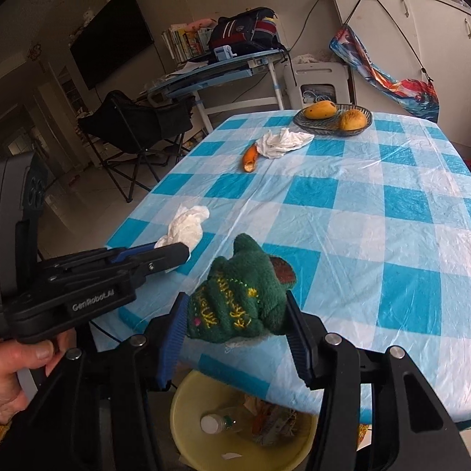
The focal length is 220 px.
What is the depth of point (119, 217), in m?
1.28
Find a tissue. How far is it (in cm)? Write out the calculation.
Position in the image: (186, 226)
Endpoints: (172, 219), (201, 237)
Size in the image = sqrt((201 - 172)**2 + (237 - 219)**2) = 34 px
True size ~ 3.0 cm
Depth = focal length * true size / size in the image = 220 * 3.0 / 34 = 19.4 cm
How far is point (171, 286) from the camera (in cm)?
19.9
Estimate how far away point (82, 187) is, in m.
2.23
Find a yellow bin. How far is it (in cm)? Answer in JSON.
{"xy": [196, 415], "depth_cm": 29.9}
